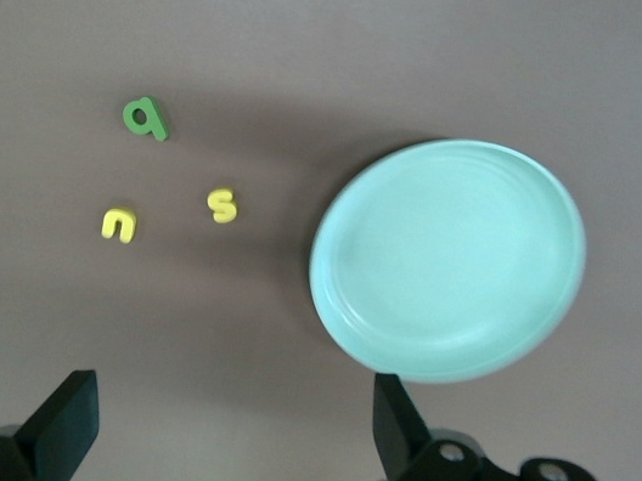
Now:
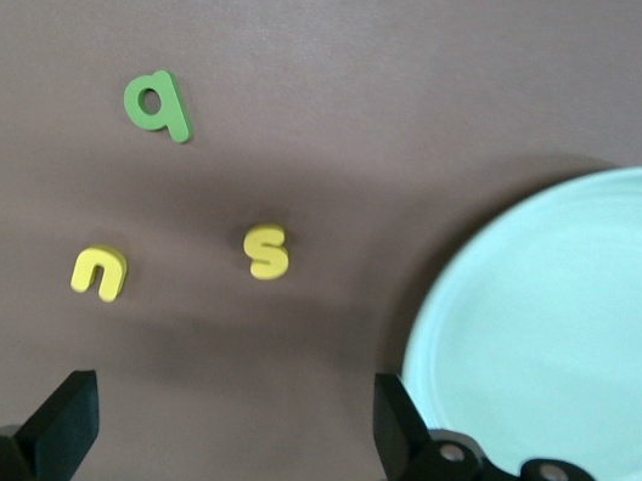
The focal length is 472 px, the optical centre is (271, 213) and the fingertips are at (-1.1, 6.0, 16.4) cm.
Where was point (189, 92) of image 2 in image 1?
[165, 109]
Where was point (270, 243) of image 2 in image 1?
[224, 200]
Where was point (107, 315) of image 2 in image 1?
[125, 253]
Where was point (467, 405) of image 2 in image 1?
[360, 292]
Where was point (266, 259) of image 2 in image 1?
[222, 210]
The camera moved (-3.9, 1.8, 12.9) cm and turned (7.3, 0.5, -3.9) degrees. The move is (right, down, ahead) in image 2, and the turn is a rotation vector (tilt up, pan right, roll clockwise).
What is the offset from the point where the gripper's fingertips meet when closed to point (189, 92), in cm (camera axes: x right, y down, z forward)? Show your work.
Match in image 1: (165, 109)
Lens distortion: small
With the camera's turn undone = (165, 109) rotated by (-7.3, -0.5, 3.9) degrees = (168, 164)
Shift in y = 164 − 92 = 72 px
Pixels from centre = 164 − 213 = -49 px
Depth = (focal length × move down − pixels from centre × move ahead) / shift = (472 × 1.8 − (-49) × 12.9) / 72 = (849.6 − (-632.1)) / 72 = 1481.7 / 72 = 20.6 cm
Right of the camera = (x − centre x) × depth / focal length = (189 − 271) × 20.6 / 472 = -3.6 cm
Down from the camera = (y − centre y) × depth / focal length = (92 − 213) × 20.6 / 472 = -5.3 cm
From the fingertips = (right, down, depth) − fingertips = (-3.6, -5.3, 20.6) − (-1.1, 6.0, 16.4) = (-2.5, -11.3, 4.2) cm
Between the fingers? no
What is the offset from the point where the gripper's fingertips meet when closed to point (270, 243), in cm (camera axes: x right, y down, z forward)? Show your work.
Match in image 1: (224, 200)
Lens distortion: small
With the camera's turn undone = (224, 200) rotated by (-7.3, -0.5, 3.9) degrees = (219, 257)
Shift in x = 219 − 270 = -51 px
Pixels from centre = 219 − 271 = -52 px
Depth = (focal length × move right − pixels from centre × move ahead) / shift = (472 × (-3.9) − (-52) × 12.9) / (-51) = (-1840.8 − (-670.8)) / (-51) = -1170 / (-51) = 22.9 cm
Right of the camera = (x − centre x) × depth / focal length = (270 − 271) × 22.9 / 472 = 0.0 cm
Down from the camera = (y − centre y) × depth / focal length = (243 − 213) × 22.9 / 472 = 1.5 cm
From the fingertips = (right, down, depth) − fingertips = (0.0, 1.5, 22.9) − (-1.1, 6.0, 16.4) = (1.1, -4.5, 6.5) cm
Between the fingers? no
